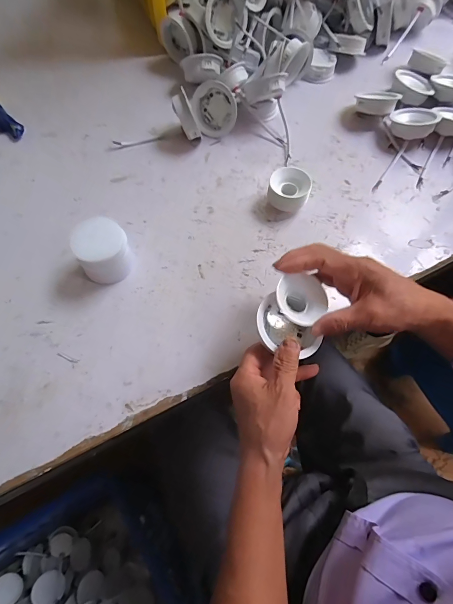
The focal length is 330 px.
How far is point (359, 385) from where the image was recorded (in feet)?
1.686

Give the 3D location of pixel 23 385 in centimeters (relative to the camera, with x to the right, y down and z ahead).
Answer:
(-23.3, 9.7, 36.3)

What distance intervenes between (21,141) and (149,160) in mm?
208

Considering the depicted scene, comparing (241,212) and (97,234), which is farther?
(241,212)

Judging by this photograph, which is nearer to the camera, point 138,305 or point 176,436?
point 138,305

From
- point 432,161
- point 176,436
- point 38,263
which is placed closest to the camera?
point 38,263

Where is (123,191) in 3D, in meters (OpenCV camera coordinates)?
(-0.156, -0.163, 0.504)

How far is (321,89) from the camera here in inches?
25.17

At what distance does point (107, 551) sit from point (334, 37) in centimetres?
127.0

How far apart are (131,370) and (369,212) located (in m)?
0.405

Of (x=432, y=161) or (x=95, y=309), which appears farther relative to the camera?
(x=432, y=161)

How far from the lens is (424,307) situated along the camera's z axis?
12.01 inches

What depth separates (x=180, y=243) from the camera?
1.521 ft

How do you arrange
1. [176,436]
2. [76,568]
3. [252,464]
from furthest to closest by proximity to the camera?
[76,568] > [176,436] > [252,464]

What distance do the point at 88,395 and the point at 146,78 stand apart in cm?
58.3

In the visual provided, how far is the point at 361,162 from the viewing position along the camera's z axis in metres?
0.551

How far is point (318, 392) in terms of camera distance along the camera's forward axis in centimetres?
50.4

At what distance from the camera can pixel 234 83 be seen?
0.556 m

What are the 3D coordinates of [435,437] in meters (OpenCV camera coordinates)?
(0.672, 0.438, 1.030)

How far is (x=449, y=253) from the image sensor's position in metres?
0.470

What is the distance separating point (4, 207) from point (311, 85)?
568mm

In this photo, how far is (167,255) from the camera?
452 millimetres

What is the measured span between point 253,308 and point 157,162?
0.293 metres
